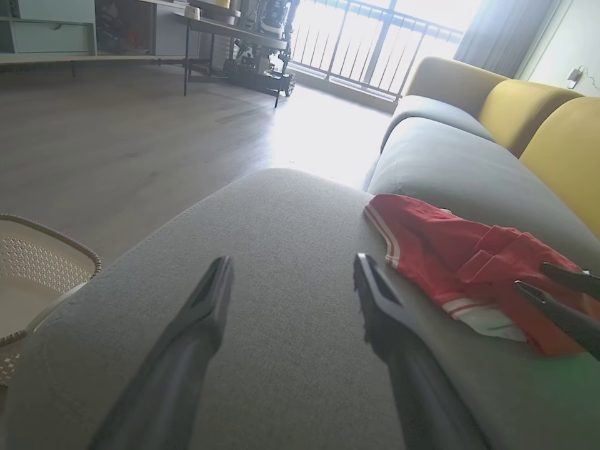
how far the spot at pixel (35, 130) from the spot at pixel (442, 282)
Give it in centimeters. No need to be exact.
155
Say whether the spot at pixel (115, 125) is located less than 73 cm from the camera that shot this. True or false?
false
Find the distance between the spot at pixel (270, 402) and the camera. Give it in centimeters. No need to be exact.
21
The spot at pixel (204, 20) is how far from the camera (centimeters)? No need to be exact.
203
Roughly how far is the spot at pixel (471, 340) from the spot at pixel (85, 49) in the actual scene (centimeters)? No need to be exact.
219
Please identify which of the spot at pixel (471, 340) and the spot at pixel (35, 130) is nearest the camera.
spot at pixel (471, 340)
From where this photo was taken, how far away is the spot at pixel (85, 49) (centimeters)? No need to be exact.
161
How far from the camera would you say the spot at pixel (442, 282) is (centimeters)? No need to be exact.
33
